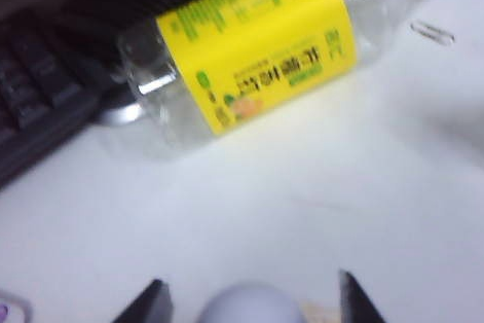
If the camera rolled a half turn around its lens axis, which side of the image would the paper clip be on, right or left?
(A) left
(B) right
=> (A)
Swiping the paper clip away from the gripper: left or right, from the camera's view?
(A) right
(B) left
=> (A)
